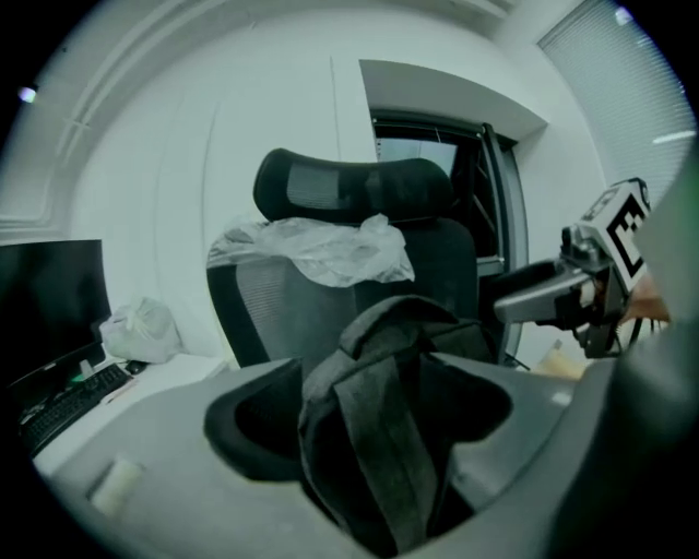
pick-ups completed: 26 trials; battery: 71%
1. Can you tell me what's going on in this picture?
A wide, fisheye view of a white-walled office shows a black mesh chair with a dark bag in front of it, a desk with a monitor and keyboard to the left, and a gripper-like device with a black-and-white marker to the right.
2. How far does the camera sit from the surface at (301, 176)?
That's 9.4 in.
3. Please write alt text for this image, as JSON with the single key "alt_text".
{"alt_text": "Fisheye view of an office with a black mesh chair, a dark bag, a computer desk and a device bearing a black-and-white marker"}
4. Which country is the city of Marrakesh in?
Marrakesh is in Morocco.
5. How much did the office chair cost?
I can't tell the chair's price from a photo.
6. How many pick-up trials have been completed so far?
26 trials have been completed.
